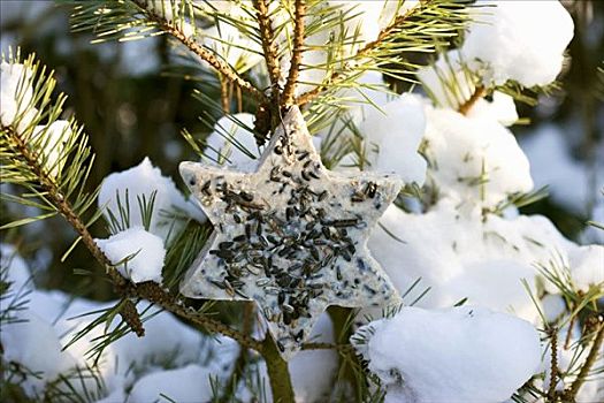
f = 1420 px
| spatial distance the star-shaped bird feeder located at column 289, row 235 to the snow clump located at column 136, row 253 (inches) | 3.3 |
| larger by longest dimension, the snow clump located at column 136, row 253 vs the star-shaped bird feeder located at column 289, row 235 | star-shaped bird feeder |
